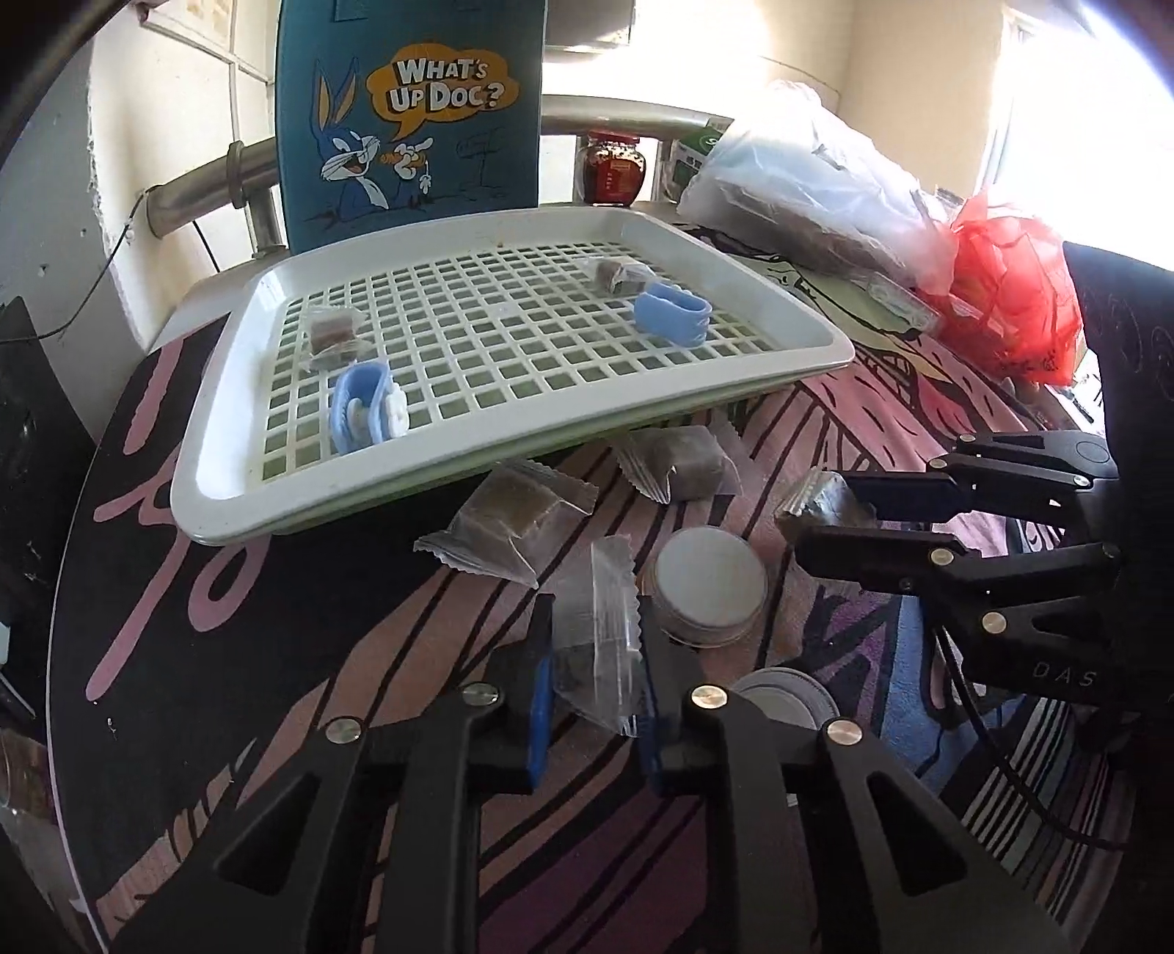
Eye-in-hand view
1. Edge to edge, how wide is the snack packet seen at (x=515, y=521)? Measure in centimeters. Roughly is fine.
3
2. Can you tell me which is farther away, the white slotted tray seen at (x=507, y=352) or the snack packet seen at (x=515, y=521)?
white slotted tray
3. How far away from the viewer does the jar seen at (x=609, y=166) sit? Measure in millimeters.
436
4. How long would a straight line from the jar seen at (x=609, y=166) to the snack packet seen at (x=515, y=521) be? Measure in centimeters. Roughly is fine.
50
